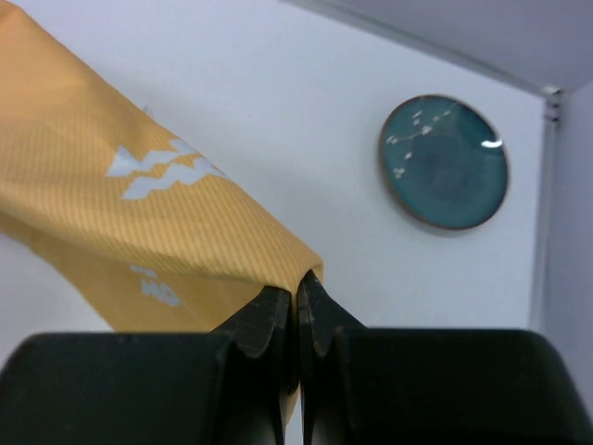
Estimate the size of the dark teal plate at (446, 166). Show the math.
Physical size ≈ 21.0 cm
Edges: (414, 98), (477, 224)
Size in the image = √((477 − 414)² + (224 − 98)²) = 141 px
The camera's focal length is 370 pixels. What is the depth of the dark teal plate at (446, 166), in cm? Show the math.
Distance = focal length × physical size / size in the image = 370 × 21.0 / 141 = 55.1 cm
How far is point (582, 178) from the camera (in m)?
0.586
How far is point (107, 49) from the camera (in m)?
0.506
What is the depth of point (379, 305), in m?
0.497
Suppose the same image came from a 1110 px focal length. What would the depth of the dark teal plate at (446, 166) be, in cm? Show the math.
Distance = focal length × physical size / size in the image = 1110 × 21.0 / 141 = 165.3 cm
